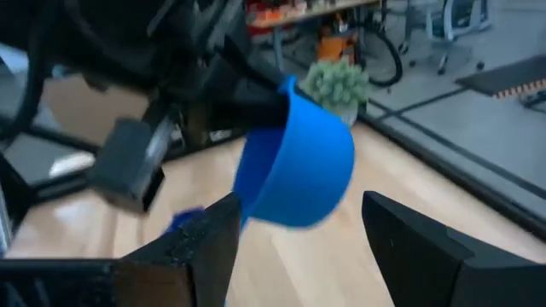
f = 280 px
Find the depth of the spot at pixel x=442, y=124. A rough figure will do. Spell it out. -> two hundred ten centimetres
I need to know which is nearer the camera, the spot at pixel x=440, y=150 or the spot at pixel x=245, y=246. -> the spot at pixel x=245, y=246
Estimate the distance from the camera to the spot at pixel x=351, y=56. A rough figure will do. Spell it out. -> two hundred ninety-two centimetres
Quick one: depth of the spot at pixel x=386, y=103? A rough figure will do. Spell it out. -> two hundred forty-seven centimetres
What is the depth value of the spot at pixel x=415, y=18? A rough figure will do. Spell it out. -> three hundred one centimetres
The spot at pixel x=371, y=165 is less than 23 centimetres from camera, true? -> no
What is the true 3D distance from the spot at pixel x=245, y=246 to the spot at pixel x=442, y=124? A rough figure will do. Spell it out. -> two hundred eighteen centimetres
